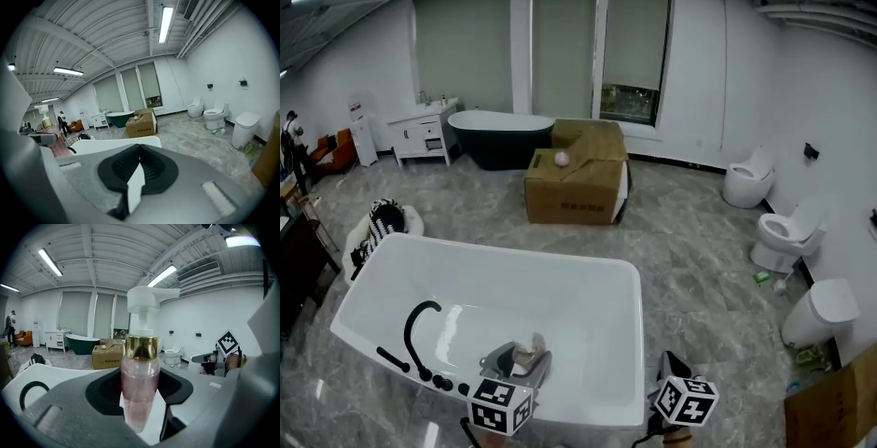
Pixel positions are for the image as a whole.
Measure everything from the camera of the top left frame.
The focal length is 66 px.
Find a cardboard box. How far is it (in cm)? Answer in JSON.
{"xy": [141, 125], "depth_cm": 165.8}
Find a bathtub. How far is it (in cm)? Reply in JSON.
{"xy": [120, 120], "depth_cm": 263.3}
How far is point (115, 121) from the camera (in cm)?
267.2
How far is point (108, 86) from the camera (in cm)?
316.7
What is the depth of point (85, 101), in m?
3.355
